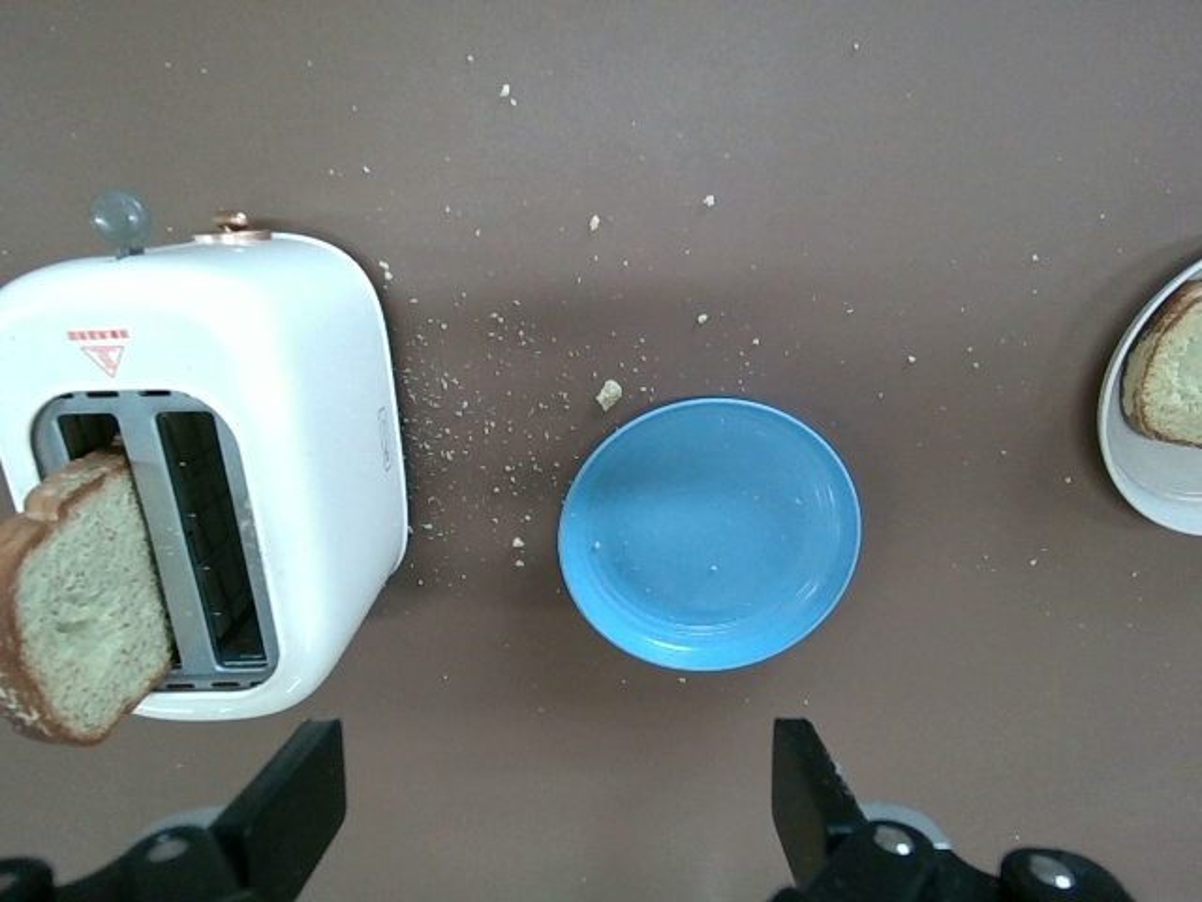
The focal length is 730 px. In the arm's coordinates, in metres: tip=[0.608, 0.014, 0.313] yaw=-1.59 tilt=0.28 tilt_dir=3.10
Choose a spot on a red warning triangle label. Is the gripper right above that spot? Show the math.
Red warning triangle label: pixel (106, 356)
Spot straight below the gripper: (591, 374)
Offset right in the image: about -0.191 m
Offset up in the image: about 0.055 m
Image right, in the arm's axes = (cos(yaw), sin(yaw)) = (cos(-1.59), sin(-1.59)) = (-0.019, -1.000)
Image up, in the arm's axes = (-sin(yaw), cos(yaw)) = (1.000, -0.019)
Move = offset right * image right + offset up * image up = -0.191 * (-0.019, -1.000) + 0.055 * (1.000, -0.019) = (0.059, 0.190) m
Target = tip + move = (0.608, 0.014) + (0.059, 0.190) = (0.667, 0.204) m
Distance to move = sqrt(0.059^2 + 0.190^2) = 0.199 m
Lined up (within 0.02 m)? 0.199 >= 0.02, so no
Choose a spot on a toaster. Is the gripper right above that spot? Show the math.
Toaster: pixel (228, 352)
Spot straight below the gripper: (591, 374)
Offset right in the image: about -0.143 m
Offset up in the image: about 0.054 m
Image right, in the arm's axes = (cos(yaw), sin(yaw)) = (cos(-1.59), sin(-1.59)) = (-0.019, -1.000)
Image up, in the arm's axes = (-sin(yaw), cos(yaw)) = (1.000, -0.019)
Move = offset right * image right + offset up * image up = -0.143 * (-0.019, -1.000) + 0.054 * (1.000, -0.019) = (0.057, 0.142) m
Target = tip + move = (0.608, 0.014) + (0.057, 0.142) = (0.665, 0.156) m
Distance to move = sqrt(0.057^2 + 0.142^2) = 0.153 m
Lined up (within 0.02 m)? 0.153 >= 0.02, so no
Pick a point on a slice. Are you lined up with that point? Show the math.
Slice: pixel (85, 634)
Spot straight below the gripper: (591, 374)
Offset right in the image: about -0.204 m
Offset up in the image: about -0.051 m
Image right, in the arm's axes = (cos(yaw), sin(yaw)) = (cos(-1.59), sin(-1.59)) = (-0.019, -1.000)
Image up, in the arm's axes = (-sin(yaw), cos(yaw)) = (1.000, -0.019)
Move = offset right * image right + offset up * image up = -0.204 * (-0.019, -1.000) + (-0.051) * (1.000, -0.019) = (-0.047, 0.205) m
Target = tip + move = (0.608, 0.014) + (-0.047, 0.205) = (0.561, 0.219) m
Distance to move = sqrt((-0.047)^2 + 0.205^2) = 0.210 m
Lined up (within 0.02 m)? 0.210 >= 0.02, so no
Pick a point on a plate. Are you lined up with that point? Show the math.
Plate: pixel (710, 517)
Spot straight below the gripper: (591, 374)
Offset right in the image: about 0.077 m
Offset up in the image: about -0.098 m
Image right, in the arm's axes = (cos(yaw), sin(yaw)) = (cos(-1.59), sin(-1.59)) = (-0.019, -1.000)
Image up, in the arm's axes = (-sin(yaw), cos(yaw)) = (1.000, -0.019)
Move = offset right * image right + offset up * image up = 0.077 * (-0.019, -1.000) + (-0.098) * (1.000, -0.019) = (-0.099, -0.075) m
Target = tip + move = (0.608, 0.014) + (-0.099, -0.075) = (0.509, -0.061) m
Distance to move = sqrt((-0.099)^2 + (-0.075)^2) = 0.124 m
Lined up (within 0.02 m)? 0.124 >= 0.02, so no
